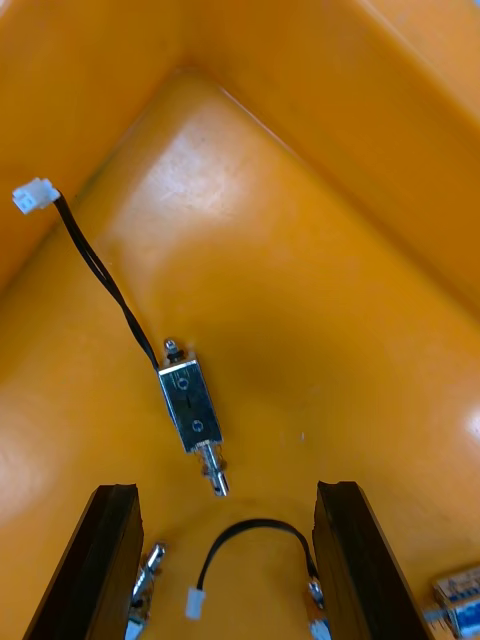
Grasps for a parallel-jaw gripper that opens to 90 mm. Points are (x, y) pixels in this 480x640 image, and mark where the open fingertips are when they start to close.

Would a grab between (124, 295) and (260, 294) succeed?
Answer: No

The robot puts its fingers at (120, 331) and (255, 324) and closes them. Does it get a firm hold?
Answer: No

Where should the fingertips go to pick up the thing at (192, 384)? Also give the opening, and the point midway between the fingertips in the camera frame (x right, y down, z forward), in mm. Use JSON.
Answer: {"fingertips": [[150, 431], [247, 398]], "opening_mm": 37, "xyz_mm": [-11, 38, 142]}

